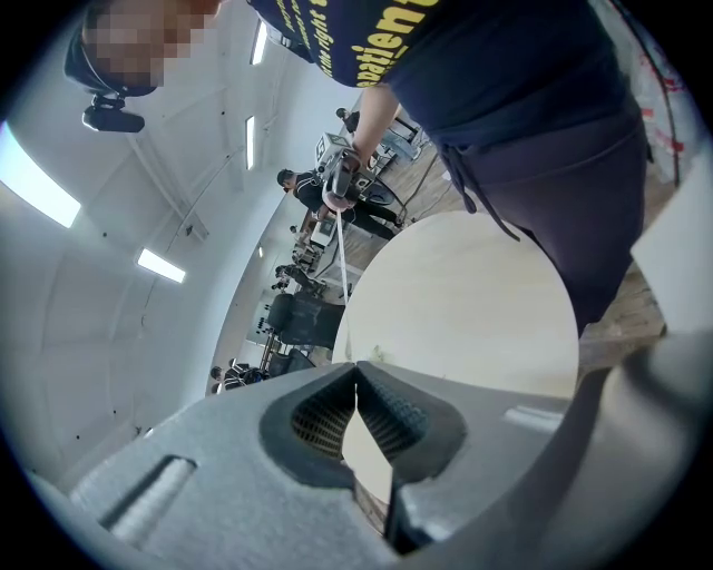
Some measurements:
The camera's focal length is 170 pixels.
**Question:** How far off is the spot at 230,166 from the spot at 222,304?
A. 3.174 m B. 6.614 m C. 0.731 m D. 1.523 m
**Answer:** A

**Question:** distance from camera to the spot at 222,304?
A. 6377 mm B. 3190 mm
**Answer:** B

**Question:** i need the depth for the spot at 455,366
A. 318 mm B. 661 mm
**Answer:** A

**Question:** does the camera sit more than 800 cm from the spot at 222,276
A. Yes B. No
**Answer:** B

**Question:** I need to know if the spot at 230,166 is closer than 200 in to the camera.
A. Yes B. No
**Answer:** A

